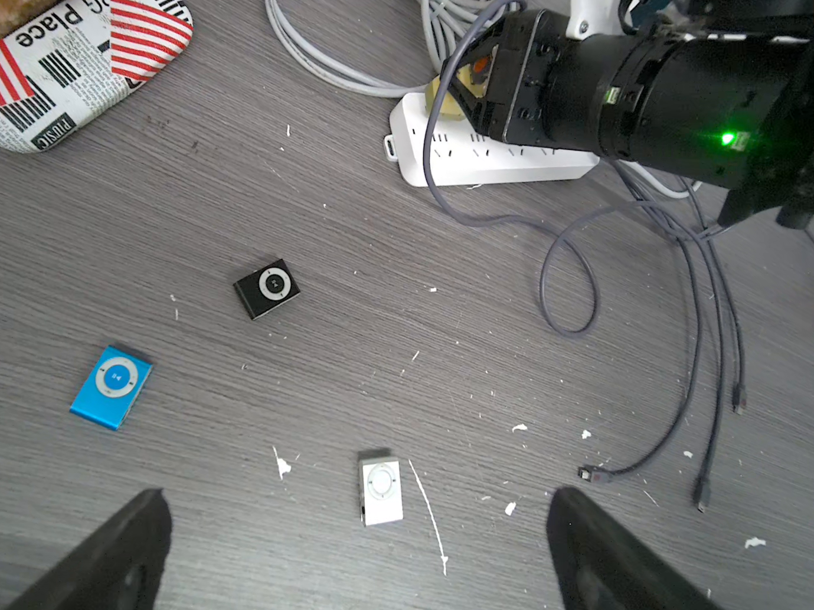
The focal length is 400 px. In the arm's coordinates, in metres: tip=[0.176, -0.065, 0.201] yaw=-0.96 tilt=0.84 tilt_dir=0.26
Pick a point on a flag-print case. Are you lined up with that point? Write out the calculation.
Flag-print case: pixel (73, 59)
Spot straight below the gripper: (251, 455)
Gap right in the image: about -0.133 m
Gap up in the image: about 0.226 m
Image right, in the arm's axes = (cos(yaw), sin(yaw)) = (cos(-0.96), sin(-0.96)) = (0.574, -0.819)
Image up, in the arm's axes = (-sin(yaw), cos(yaw)) = (0.819, 0.574)
Move = gap right * image right + gap up * image up = -0.133 * (0.574, -0.819) + 0.226 * (0.819, 0.574) = (0.109, 0.239) m
Target = tip + move = (0.176, -0.065) + (0.109, 0.239) = (0.285, 0.174) m
Distance to move = sqrt(0.109^2 + 0.239^2) = 0.263 m
Lined up (within 0.02 m)? 0.263 >= 0.02, so no
